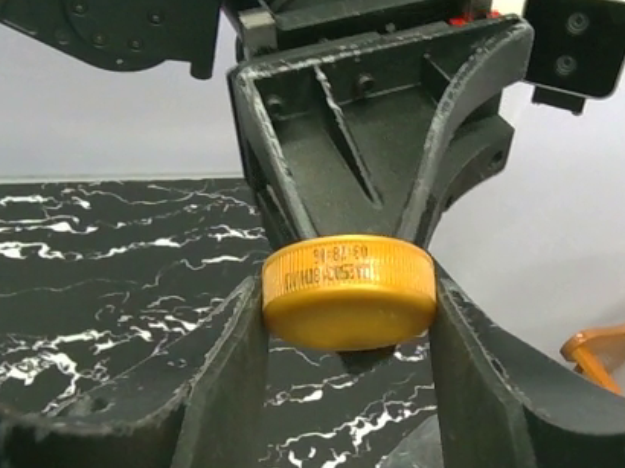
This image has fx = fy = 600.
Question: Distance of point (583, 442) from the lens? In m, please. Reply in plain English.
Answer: Close to 0.052 meters.

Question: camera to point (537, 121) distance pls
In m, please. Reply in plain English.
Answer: Roughly 0.751 meters.

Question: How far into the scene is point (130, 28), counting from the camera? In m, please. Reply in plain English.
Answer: I'd say 0.233 meters.

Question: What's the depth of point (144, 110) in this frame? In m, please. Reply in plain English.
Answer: Somewhere near 0.769 meters.

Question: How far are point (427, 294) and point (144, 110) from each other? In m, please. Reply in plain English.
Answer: Straight line: 0.706 meters.

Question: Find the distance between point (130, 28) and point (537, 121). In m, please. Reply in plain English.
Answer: The distance is about 0.636 meters.

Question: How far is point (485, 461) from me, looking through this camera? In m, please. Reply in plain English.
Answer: It's roughly 0.096 meters from the lens.

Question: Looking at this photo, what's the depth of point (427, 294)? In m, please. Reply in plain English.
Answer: Estimated at 0.125 meters.

